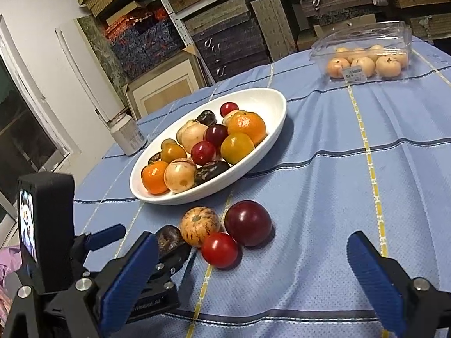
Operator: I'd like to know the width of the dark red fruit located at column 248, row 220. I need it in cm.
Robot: 4.0 cm, roughly.
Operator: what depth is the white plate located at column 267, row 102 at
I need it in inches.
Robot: 14.2 in or so.
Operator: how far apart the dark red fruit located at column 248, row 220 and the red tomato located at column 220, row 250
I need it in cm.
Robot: Just about 3.4 cm.
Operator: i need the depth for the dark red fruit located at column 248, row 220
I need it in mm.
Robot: Estimated at 189 mm.
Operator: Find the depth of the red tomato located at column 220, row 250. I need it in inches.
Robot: I'd estimate 7.4 in.
